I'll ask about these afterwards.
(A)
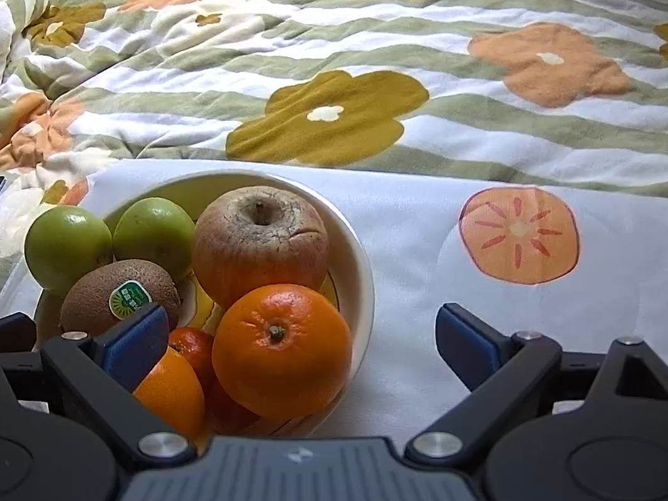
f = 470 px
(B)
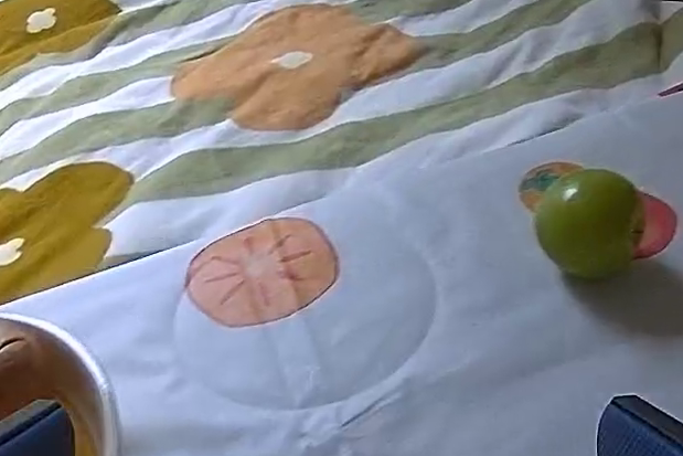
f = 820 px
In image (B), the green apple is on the right.
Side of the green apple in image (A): left.
